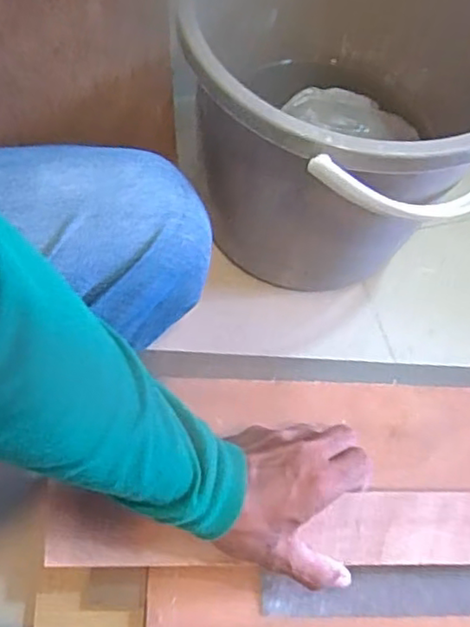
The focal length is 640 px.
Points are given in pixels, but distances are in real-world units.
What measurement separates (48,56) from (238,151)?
0.526ft

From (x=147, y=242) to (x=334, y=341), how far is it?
324mm

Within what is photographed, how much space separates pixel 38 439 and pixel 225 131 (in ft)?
0.89

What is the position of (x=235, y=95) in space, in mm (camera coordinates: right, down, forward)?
(1, -151, 432)

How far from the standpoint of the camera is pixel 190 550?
49.3 centimetres

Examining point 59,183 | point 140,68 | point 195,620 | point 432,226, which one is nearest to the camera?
point 59,183

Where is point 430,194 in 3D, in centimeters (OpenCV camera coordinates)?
(15.5, -9.6, 51.9)

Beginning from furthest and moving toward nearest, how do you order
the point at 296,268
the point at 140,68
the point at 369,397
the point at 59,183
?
the point at 296,268
the point at 369,397
the point at 140,68
the point at 59,183

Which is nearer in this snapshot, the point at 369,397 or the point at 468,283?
the point at 369,397

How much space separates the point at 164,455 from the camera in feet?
1.34

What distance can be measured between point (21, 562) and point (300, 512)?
284 mm

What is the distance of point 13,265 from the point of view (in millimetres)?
293

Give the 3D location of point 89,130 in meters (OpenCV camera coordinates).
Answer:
(-0.112, -0.141, 0.474)

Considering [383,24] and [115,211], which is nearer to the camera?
[115,211]

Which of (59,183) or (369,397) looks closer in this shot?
(59,183)

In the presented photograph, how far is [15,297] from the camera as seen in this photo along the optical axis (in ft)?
0.98

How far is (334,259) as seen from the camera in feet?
2.03

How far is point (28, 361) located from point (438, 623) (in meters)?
0.39

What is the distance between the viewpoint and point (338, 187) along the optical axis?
17.23 inches

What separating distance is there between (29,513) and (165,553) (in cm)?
17.3

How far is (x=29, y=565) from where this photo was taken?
1.934 feet

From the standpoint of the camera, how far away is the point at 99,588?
53.8cm

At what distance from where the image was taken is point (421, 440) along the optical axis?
582 mm
